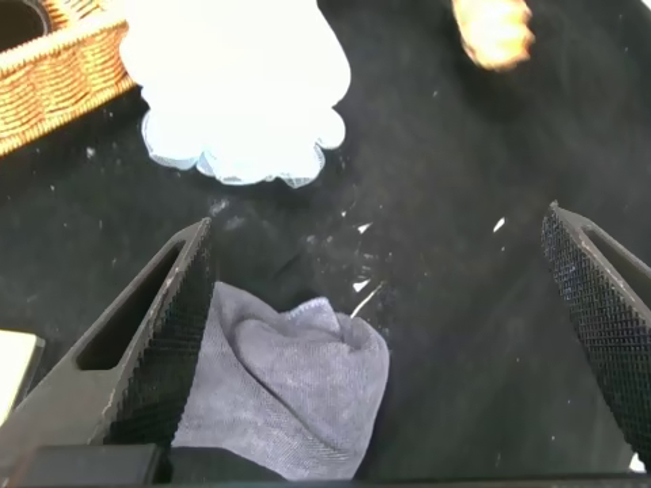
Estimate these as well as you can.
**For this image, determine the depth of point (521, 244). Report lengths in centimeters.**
37.5 centimeters

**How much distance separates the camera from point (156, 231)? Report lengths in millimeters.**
286 millimeters

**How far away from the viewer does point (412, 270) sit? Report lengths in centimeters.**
33.3 centimeters

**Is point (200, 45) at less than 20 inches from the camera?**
yes

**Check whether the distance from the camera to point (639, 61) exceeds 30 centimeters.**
yes

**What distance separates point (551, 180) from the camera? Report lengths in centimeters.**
41.5 centimeters

